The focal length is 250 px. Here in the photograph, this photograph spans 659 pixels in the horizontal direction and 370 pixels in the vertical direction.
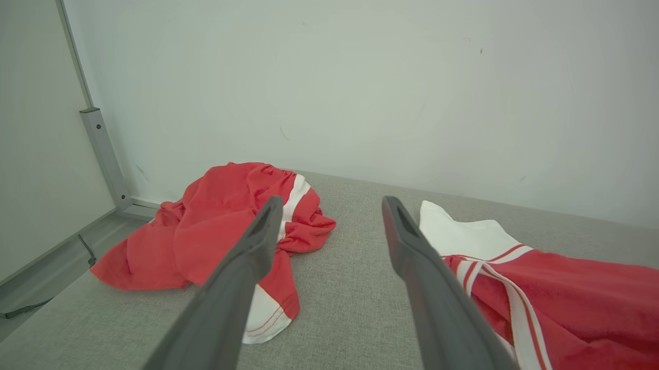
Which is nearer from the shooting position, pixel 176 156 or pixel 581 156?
pixel 581 156

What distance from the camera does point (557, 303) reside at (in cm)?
19.1

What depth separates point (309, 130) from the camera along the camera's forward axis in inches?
22.63

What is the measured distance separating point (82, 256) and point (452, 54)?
3.287ft

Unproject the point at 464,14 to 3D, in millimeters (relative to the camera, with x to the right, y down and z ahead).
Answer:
(240, -291, 432)

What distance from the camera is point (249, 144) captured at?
0.62 metres

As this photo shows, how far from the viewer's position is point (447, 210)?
1.179 ft

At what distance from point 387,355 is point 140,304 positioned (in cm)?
20.8

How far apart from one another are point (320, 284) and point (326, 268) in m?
0.02

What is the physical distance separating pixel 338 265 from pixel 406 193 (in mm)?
201

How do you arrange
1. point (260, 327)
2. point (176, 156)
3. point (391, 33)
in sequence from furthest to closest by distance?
point (176, 156)
point (391, 33)
point (260, 327)

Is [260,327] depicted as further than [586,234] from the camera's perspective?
No

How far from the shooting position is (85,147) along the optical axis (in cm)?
59.6

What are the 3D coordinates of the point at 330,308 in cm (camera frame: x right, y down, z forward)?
(0.2, 11.0, 21.1)

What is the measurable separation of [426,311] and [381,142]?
51.7 centimetres

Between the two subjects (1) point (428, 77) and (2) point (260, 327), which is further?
(1) point (428, 77)

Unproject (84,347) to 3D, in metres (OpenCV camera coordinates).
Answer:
(-0.186, 0.130, 0.179)

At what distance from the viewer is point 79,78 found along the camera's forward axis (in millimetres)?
555

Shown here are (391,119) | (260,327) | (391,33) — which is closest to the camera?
(260,327)

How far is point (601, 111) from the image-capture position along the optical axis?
458 millimetres

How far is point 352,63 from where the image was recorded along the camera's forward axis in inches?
19.66

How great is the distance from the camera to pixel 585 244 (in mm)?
314

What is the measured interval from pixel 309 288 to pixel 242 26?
51.8cm
